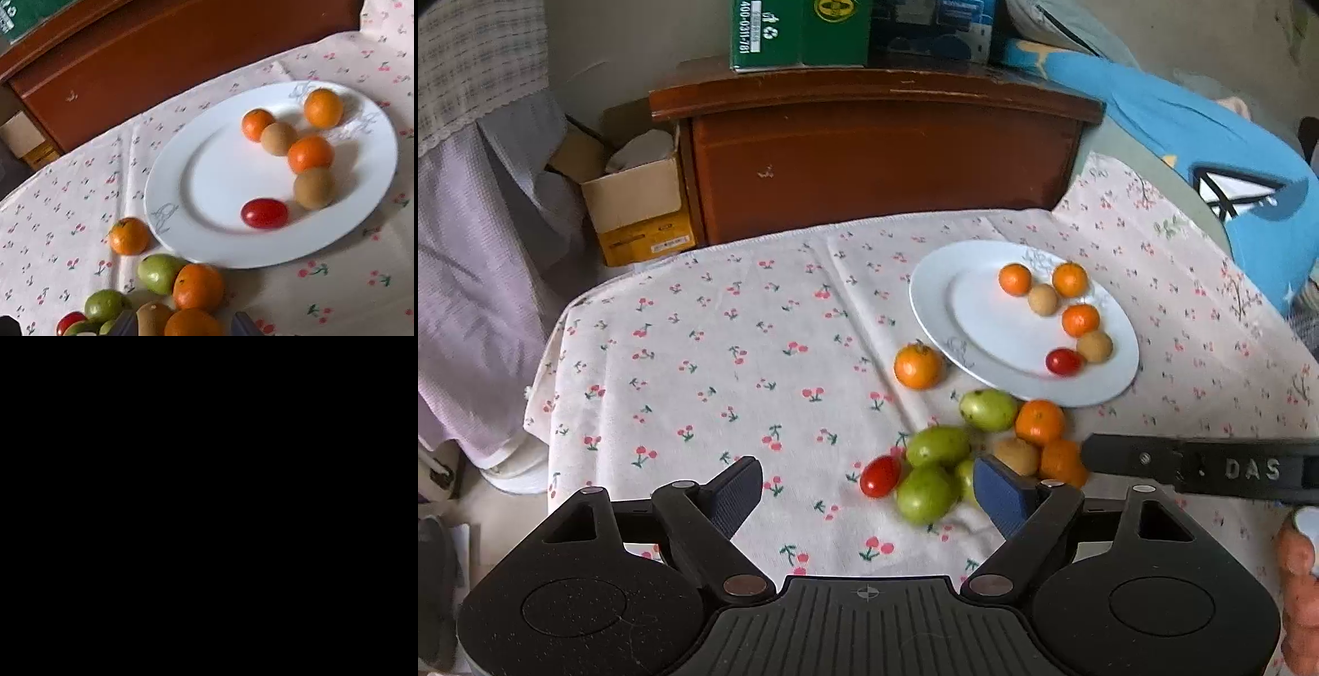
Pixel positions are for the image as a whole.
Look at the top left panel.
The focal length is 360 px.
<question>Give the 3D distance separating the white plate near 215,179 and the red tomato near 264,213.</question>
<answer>about 78 mm</answer>
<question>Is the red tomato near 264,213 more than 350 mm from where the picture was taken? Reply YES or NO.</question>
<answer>NO</answer>
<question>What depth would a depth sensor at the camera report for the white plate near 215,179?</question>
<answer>about 298 mm</answer>
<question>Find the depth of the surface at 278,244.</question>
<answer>about 218 mm</answer>
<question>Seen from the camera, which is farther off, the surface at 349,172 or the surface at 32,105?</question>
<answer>the surface at 32,105</answer>
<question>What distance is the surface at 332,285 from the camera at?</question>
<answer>about 191 mm</answer>
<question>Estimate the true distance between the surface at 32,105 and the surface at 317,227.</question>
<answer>about 377 mm</answer>
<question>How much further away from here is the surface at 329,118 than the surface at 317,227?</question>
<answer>about 57 mm</answer>
